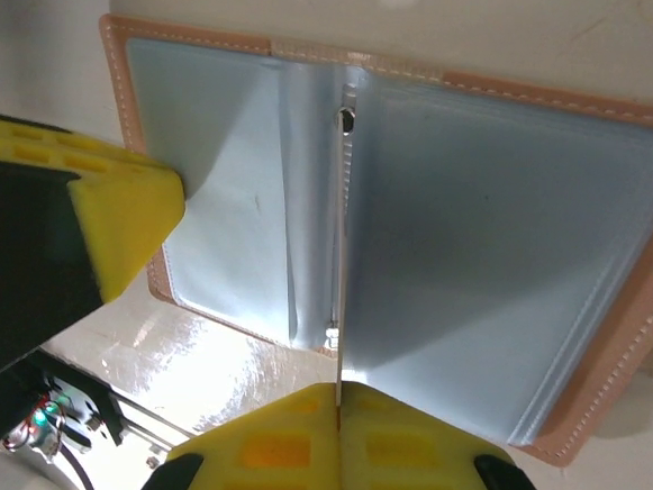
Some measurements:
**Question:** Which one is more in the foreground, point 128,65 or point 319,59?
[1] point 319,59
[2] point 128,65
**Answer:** 1

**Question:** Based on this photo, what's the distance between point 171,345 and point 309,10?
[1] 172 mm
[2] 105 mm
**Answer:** 1

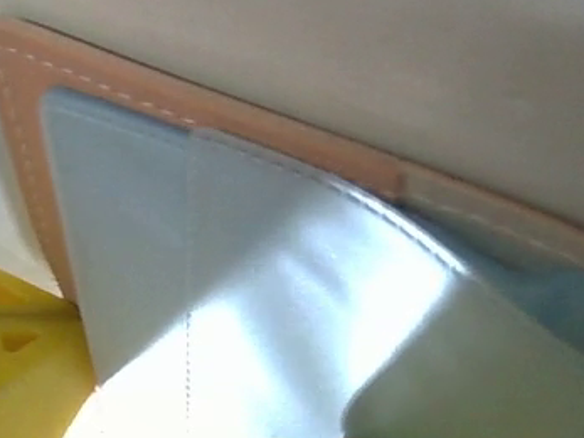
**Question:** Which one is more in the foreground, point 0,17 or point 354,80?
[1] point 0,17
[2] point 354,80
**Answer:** 2

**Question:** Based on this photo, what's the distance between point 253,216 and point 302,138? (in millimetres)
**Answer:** 12 mm

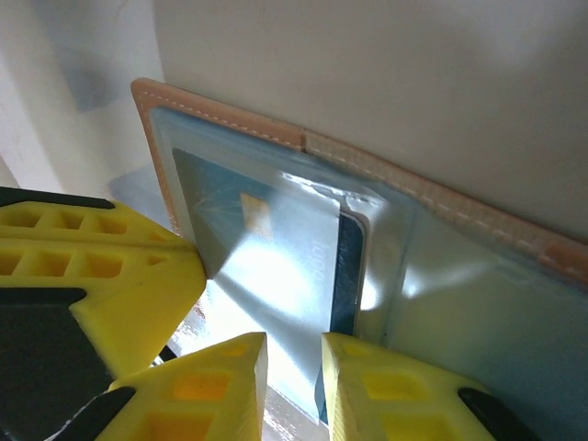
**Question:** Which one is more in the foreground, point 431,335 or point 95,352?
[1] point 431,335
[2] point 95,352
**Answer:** 1

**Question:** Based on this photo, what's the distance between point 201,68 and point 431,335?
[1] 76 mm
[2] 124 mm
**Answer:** 1

